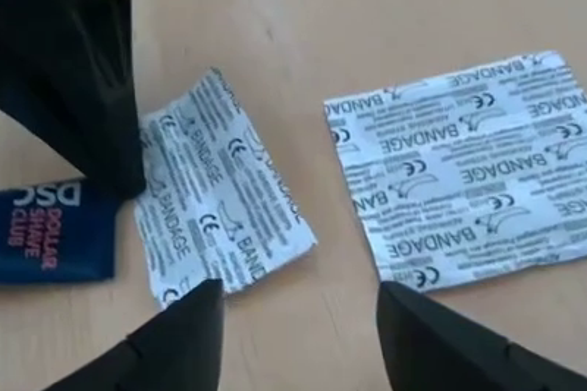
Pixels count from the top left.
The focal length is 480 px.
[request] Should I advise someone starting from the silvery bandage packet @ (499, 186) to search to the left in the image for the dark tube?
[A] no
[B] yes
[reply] B
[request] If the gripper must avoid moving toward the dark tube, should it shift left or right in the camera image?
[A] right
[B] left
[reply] A
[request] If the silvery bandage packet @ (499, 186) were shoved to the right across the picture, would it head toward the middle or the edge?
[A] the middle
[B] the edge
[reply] B
